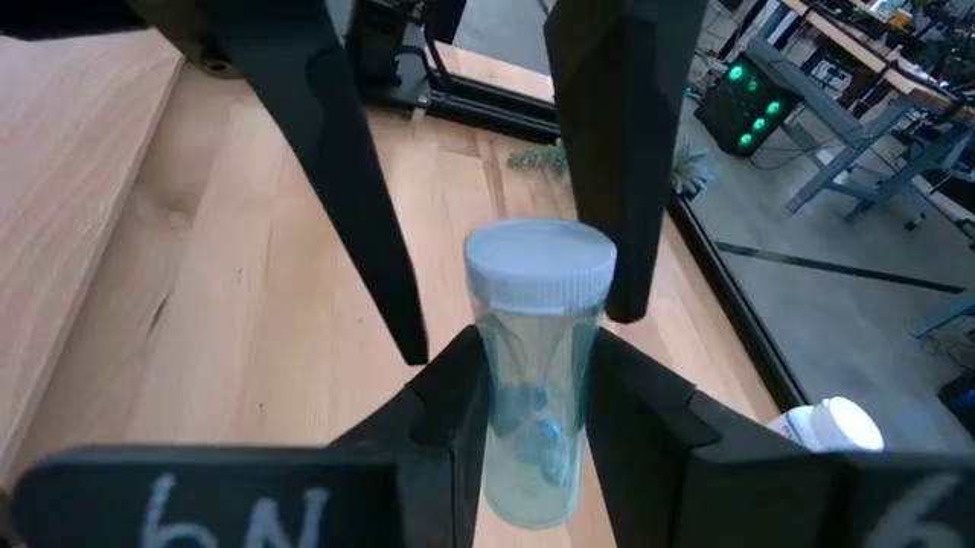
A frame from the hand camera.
Q: Estimate the distance that separates the white bottle at (831,426) and the white cap at (540,261). No need to be exact.
A: 34 centimeters
